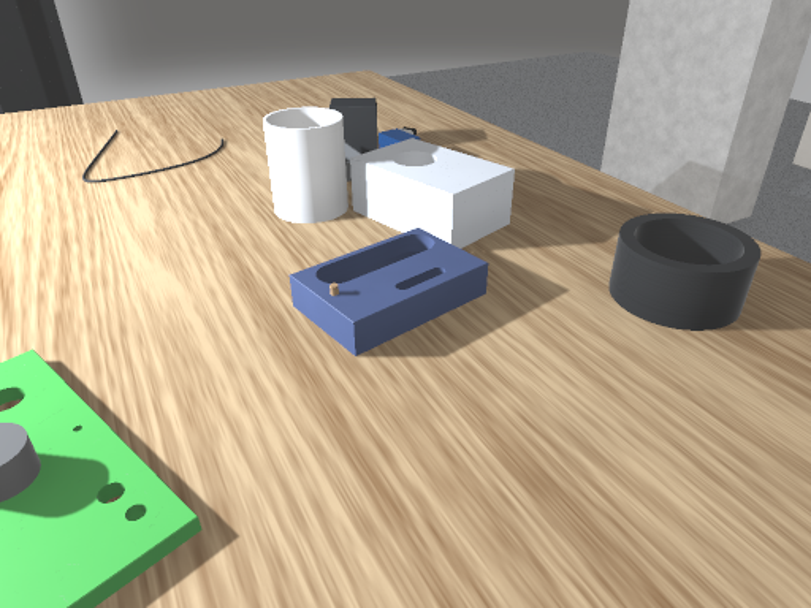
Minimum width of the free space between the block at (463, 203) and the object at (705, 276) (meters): 0.122
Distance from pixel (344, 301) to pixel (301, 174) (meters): 0.196
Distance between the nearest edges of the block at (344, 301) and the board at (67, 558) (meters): 0.147
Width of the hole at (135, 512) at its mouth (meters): 0.010
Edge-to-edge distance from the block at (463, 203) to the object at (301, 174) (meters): 0.006
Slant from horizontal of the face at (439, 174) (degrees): 0
